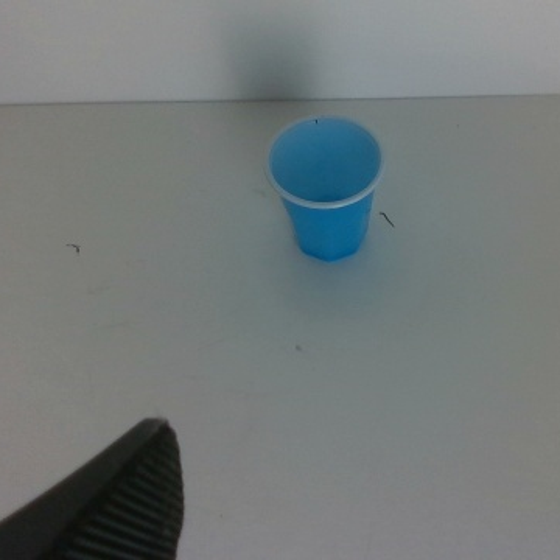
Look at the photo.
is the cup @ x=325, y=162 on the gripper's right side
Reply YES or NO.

NO

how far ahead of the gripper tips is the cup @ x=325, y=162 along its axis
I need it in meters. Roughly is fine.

0.36

